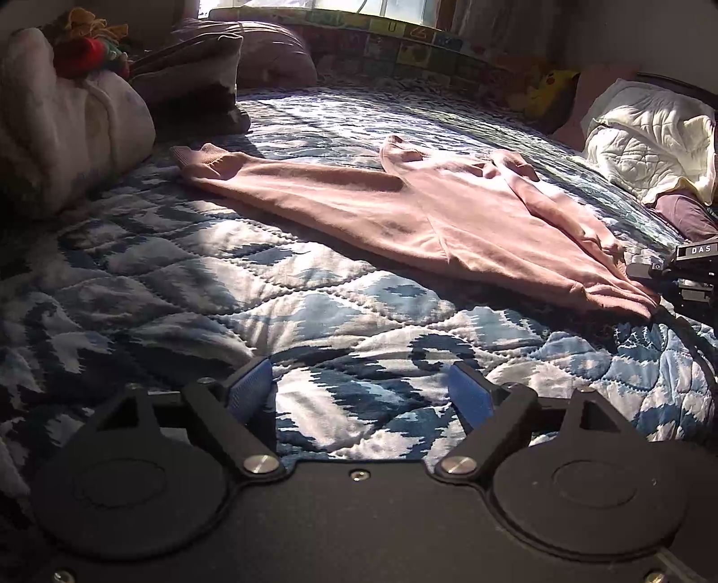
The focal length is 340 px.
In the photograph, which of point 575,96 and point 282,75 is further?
point 575,96

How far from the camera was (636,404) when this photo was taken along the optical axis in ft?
0.500

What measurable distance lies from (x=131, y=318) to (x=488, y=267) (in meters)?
0.212

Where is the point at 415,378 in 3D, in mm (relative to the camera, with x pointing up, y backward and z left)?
(-42, -151, -25)

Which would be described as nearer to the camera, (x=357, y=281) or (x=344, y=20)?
(x=357, y=281)

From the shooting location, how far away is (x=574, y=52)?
49.83 inches

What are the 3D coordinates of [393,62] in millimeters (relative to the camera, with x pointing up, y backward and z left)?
(1235, -1511, -180)

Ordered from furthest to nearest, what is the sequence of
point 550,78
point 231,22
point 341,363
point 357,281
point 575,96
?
point 550,78, point 575,96, point 231,22, point 357,281, point 341,363

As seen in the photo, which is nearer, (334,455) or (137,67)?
(334,455)

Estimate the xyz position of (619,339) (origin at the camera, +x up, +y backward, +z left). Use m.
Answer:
(-0.039, -0.198, -0.198)

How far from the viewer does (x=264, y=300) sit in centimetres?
17.1

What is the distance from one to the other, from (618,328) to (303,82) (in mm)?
1308

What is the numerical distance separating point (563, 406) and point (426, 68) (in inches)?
76.95

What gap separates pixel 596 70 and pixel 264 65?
4.837 feet

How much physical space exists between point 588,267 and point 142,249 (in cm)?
36.7

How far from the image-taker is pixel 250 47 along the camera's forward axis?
37.11 inches

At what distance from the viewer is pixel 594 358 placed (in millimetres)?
179

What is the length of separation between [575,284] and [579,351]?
50mm

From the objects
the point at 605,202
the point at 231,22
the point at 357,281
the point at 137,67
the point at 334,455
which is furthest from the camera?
the point at 231,22

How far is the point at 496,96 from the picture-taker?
1.643 m

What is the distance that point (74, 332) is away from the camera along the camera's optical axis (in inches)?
4.94

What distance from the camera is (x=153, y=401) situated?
0.083 metres

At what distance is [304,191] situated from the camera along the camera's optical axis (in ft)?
0.889
